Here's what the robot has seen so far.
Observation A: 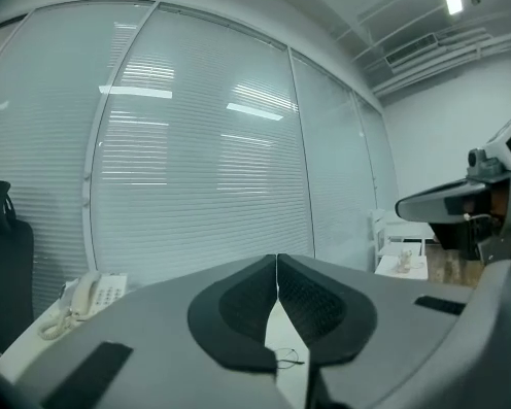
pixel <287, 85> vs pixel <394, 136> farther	pixel <394, 136>
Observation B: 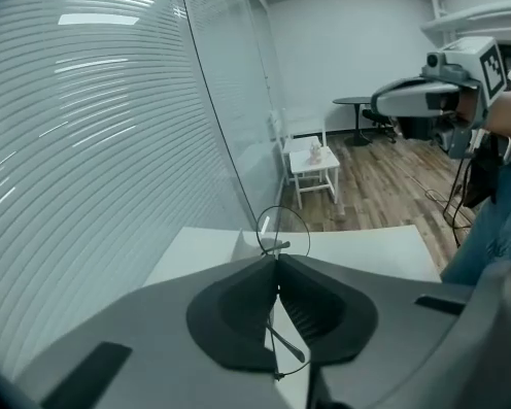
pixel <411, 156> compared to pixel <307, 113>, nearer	pixel <307, 113>
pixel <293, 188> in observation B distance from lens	1711mm
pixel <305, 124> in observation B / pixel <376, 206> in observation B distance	1015mm
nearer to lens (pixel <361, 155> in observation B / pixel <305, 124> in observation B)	pixel <305, 124> in observation B
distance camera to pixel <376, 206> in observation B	1139mm
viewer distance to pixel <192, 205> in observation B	541mm
